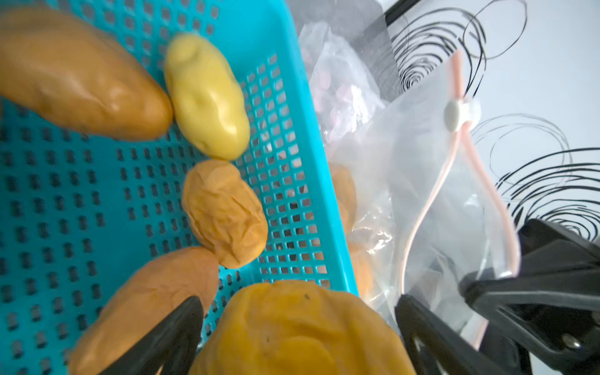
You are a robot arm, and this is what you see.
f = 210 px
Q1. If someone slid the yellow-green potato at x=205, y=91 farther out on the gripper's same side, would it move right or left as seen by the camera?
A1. Left

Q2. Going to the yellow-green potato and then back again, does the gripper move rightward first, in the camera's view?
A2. No

